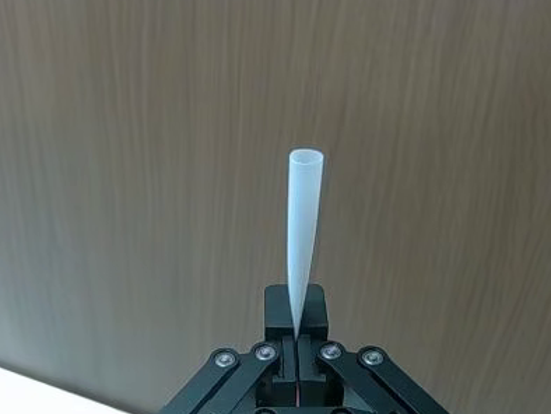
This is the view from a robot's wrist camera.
the point at (483, 74) distance from lens (inches): 9.9
the point at (213, 381) depth (from camera) (inches): 5.6
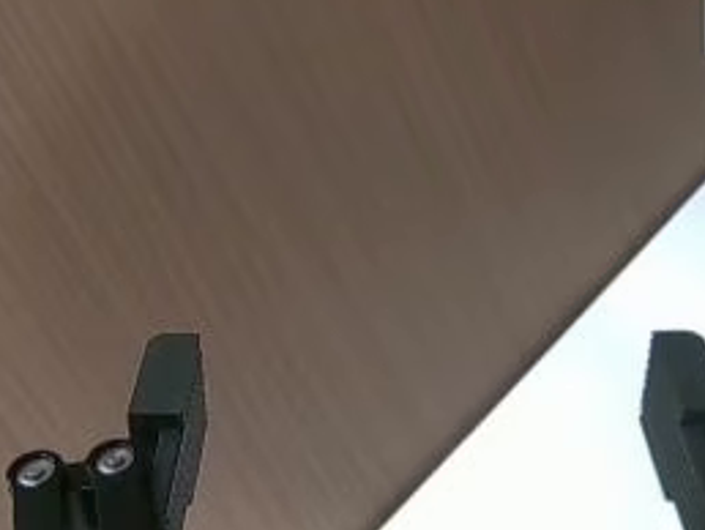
the point at (528, 476) distance from lens (inches): 18.5
the point at (359, 307) depth (from camera) (inches): 18.7
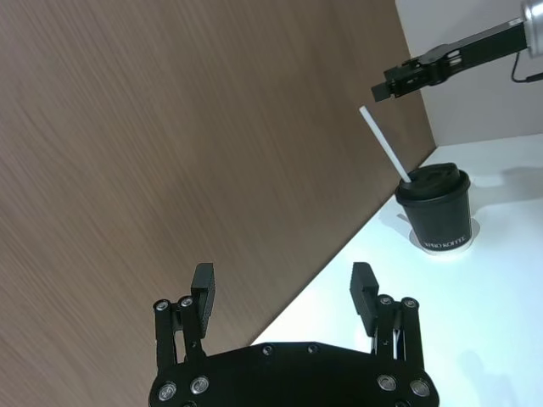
the point at (310, 95) distance from lens (inches): 20.4
the point at (213, 376) depth (from camera) (inches): 4.6
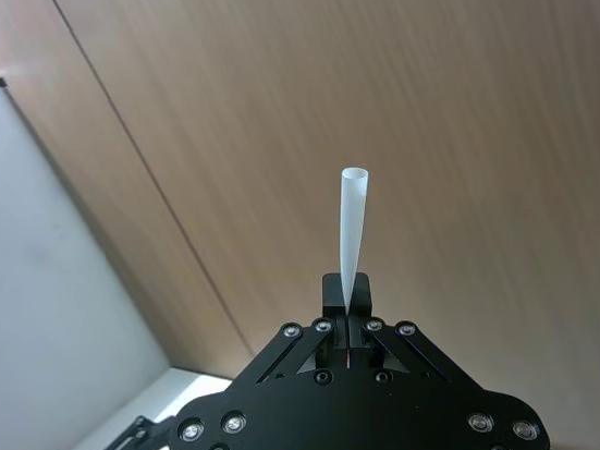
the point at (523, 184) distance from lens (inches): 11.1
the point at (203, 93) depth (from camera) (inches): 17.6
